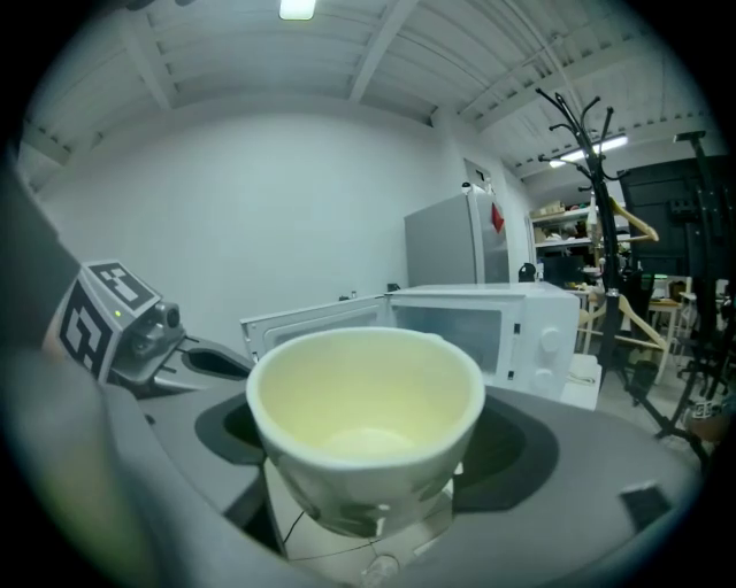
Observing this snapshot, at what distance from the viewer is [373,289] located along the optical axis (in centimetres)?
115.2

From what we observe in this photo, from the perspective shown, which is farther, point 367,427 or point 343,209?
point 343,209

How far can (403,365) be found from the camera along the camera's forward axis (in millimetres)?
107

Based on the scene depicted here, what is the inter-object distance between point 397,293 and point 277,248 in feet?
2.580

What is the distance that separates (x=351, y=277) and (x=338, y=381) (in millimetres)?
996

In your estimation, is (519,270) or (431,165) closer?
(431,165)

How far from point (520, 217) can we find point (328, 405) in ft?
10.939

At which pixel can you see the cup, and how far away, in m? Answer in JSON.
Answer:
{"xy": [366, 425], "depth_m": 0.110}

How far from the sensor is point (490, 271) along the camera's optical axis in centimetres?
79.2

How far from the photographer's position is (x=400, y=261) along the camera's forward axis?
1.227 metres

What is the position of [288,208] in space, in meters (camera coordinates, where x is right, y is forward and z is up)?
(-0.470, 0.923, 0.493)

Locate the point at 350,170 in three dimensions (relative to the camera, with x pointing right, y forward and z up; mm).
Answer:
(-117, 1058, 838)

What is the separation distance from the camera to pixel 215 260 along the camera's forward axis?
2.552ft

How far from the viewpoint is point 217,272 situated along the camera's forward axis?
0.787 meters

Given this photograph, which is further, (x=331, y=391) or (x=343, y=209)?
(x=343, y=209)

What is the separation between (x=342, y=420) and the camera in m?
0.109

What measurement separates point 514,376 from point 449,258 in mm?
766

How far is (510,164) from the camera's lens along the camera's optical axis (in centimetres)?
203.1

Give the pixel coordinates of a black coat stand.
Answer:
(587, 151)
